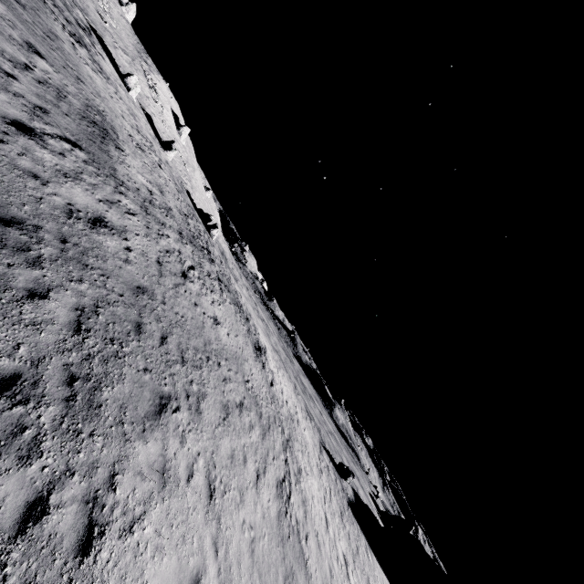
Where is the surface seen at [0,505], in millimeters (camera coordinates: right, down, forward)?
(-4025, 2954, 4031)

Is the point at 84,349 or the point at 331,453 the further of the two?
the point at 331,453

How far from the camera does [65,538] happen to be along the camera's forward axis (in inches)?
178

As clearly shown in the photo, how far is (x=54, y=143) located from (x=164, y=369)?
8.42 meters

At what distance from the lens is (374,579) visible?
25.2 m

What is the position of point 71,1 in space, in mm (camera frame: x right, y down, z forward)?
(-24150, -31850, 32000)

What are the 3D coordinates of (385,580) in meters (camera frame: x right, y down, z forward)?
(9.72, 30.03, 30.36)

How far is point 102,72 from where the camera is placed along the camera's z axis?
24.1 m

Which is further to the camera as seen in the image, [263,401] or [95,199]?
[263,401]

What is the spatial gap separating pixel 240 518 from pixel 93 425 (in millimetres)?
6320

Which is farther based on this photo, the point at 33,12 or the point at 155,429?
the point at 33,12

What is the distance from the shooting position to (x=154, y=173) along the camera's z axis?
21891 millimetres

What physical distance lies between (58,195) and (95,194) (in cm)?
197

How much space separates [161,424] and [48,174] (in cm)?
811

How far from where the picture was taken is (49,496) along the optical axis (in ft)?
15.1

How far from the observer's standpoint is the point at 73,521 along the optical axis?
15.6 feet

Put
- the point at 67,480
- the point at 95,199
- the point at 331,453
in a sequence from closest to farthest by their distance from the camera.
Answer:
the point at 67,480, the point at 95,199, the point at 331,453

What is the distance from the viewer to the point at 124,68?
140ft

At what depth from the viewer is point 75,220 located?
8.89 metres

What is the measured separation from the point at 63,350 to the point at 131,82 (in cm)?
4509

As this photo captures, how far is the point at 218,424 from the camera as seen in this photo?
10.7 metres

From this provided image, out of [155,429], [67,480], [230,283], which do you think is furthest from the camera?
[230,283]

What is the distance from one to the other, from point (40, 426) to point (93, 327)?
2775 mm
